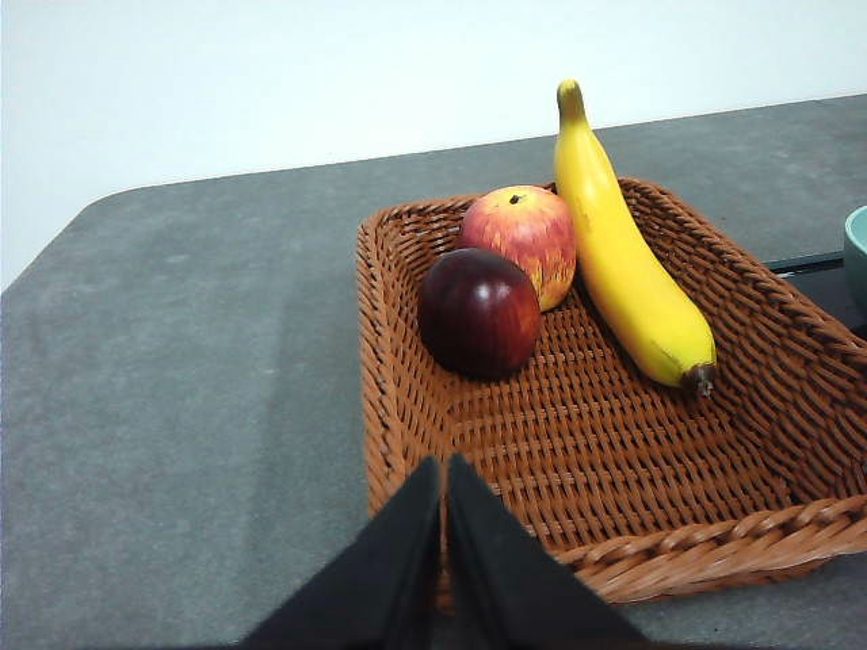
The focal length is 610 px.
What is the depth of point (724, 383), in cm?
29.4
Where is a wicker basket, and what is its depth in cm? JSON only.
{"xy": [407, 406], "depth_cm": 24.6}
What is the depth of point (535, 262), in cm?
33.9
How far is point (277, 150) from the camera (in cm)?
67.8
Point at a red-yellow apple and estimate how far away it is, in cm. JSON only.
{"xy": [522, 237], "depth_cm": 33.7}
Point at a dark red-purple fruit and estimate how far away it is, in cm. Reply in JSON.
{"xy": [477, 310], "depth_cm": 29.6}
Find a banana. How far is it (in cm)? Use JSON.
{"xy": [623, 266], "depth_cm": 33.2}
